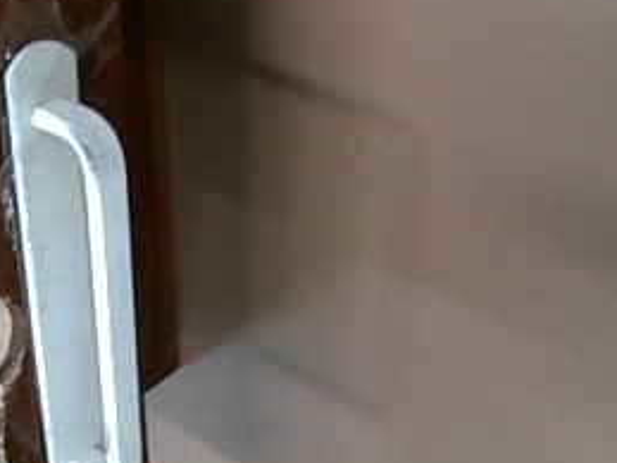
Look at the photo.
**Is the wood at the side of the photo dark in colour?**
Yes, the wood is dark brown.

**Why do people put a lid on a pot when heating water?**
A lid keeps heat in, so the water boils faster.

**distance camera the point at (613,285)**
About 383 mm

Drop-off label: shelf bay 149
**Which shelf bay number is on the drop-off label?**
The drop-off label says shelf bay 149.

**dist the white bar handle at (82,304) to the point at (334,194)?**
About 151 mm

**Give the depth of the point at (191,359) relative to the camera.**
About 596 mm

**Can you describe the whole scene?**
A pale bar handle on a long backplate is mounted on dark brown wood at the left. The rest of the view is a plain, beige-grey surface with soft shadows, and the picture is a little blurry.

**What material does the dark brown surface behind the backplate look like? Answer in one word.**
Wood

